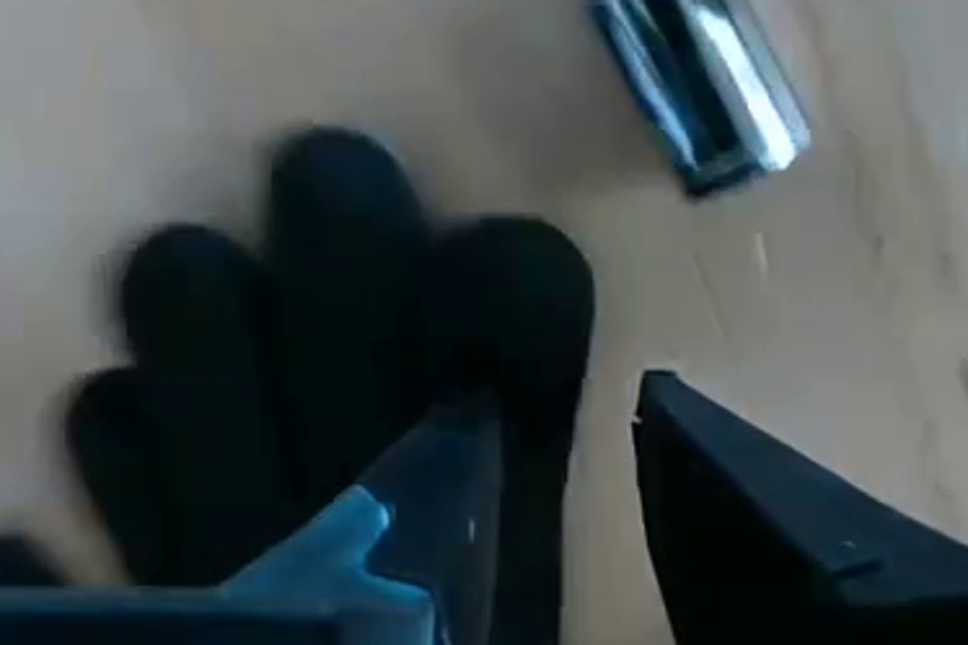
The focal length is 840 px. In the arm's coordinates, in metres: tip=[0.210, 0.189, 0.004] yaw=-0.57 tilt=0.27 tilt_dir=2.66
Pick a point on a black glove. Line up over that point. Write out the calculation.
Black glove: at (330, 304)
Going straight down, the gripper lands at: (576, 408)
Gap right in the image ≈ -0.032 m
Gap up in the image ≈ 0.013 m
Image right, in the arm's axes = (cos(yaw), sin(yaw)) = (cos(-0.57), sin(-0.57)) = (0.842, -0.540)
Image up, in the arm's axes = (-sin(yaw), cos(yaw)) = (0.540, 0.842)
Move = gap right * image right + gap up * image up = -0.032 * (0.842, -0.540) + 0.013 * (0.540, 0.842) = (-0.020, 0.028) m
New position = tip + move = (0.210, 0.189) + (-0.020, 0.028) = (0.190, 0.217) m
Length of the move = sqrt((-0.020)^2 + 0.028^2) = 0.034 m
Lined up before the move (within 0.02 m)? 0.034 >= 0.02, so no
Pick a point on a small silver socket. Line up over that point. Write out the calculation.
Small silver socket: at (702, 58)
Going straight down, the gripper lands at: (576, 408)
Gap right in the image ≈ 0.012 m
Gap up in the image ≈ 0.044 m
Image right, in the arm's axes = (cos(yaw), sin(yaw)) = (cos(-0.57), sin(-0.57)) = (0.842, -0.540)
Image up, in the arm's axes = (-sin(yaw), cos(yaw)) = (0.540, 0.842)
Move = gap right * image right + gap up * image up = 0.012 * (0.842, -0.540) + 0.044 * (0.540, 0.842) = (0.034, 0.031) m
New position = tip + move = (0.210, 0.189) + (0.034, 0.031) = (0.244, 0.220) m
Length of the move = sqrt(0.034^2 + 0.031^2) = 0.046 m
Lined up before the move (within 0.02 m)? 0.046 >= 0.02, so no
